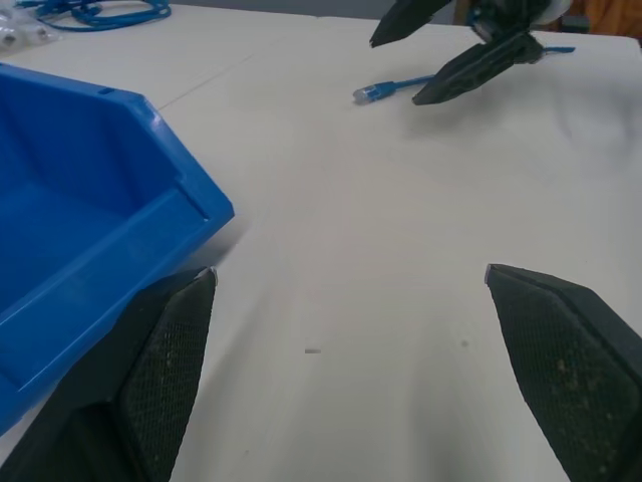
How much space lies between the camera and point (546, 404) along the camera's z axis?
7.6 cm

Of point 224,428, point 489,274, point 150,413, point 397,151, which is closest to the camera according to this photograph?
point 150,413

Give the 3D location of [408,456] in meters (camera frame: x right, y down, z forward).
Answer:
(0.030, 0.073, 0.134)

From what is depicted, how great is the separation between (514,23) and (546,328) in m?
0.257

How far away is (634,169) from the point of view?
10.22 inches

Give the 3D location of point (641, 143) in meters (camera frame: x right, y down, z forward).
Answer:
(0.232, -0.072, 0.283)

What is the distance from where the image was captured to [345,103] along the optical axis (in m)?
0.341

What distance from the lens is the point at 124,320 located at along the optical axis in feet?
0.232

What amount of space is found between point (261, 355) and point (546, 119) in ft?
0.945

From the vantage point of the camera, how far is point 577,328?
0.223 feet

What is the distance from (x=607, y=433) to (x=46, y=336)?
14.9cm

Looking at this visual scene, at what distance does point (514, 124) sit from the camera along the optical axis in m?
0.306

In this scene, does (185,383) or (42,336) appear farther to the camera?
(42,336)

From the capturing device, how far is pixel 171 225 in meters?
0.162

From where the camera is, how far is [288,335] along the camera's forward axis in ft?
0.561

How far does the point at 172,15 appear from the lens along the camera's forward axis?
60.5cm

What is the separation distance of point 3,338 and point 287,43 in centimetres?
45.1

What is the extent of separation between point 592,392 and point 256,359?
4.87 inches

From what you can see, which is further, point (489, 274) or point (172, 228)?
point (172, 228)

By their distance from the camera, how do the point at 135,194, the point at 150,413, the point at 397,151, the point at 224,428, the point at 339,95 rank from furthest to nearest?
the point at 339,95 → the point at 397,151 → the point at 135,194 → the point at 224,428 → the point at 150,413

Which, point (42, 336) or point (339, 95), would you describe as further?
point (339, 95)

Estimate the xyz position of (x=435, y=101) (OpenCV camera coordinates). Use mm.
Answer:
(79, -97, 272)

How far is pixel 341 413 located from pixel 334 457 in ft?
0.052
